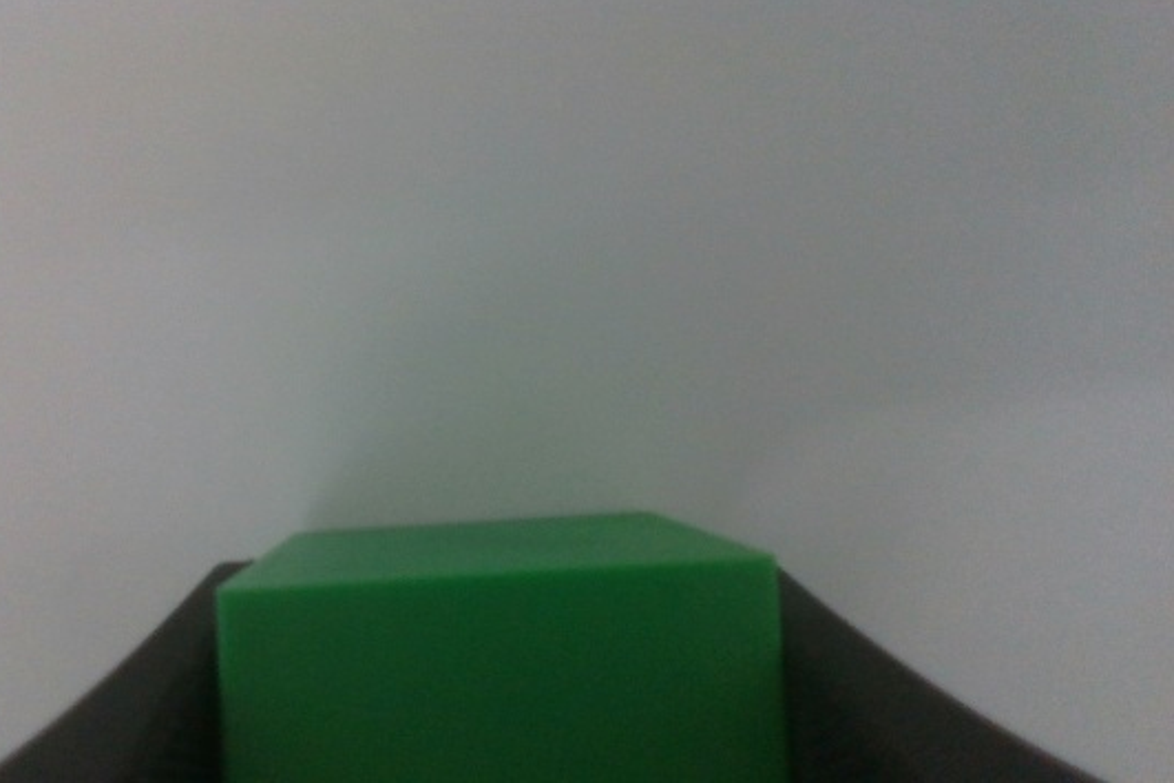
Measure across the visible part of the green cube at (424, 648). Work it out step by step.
Real size ≈ 5.3 cm
Edge pixels: (219, 648), (779, 648)
Size in pixels = 779 - 219 = 560 px
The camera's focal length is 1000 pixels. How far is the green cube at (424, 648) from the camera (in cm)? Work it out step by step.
Depth = focal length * real size / size in pixels = 1000 * 5.3 / 560 = 9.5 cm
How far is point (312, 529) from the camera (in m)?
0.150
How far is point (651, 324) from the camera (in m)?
0.156
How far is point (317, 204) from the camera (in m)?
0.153
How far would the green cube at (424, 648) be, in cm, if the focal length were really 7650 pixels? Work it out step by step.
Depth = focal length * real size / size in pixels = 7650 * 5.3 / 560 = 72.4 cm
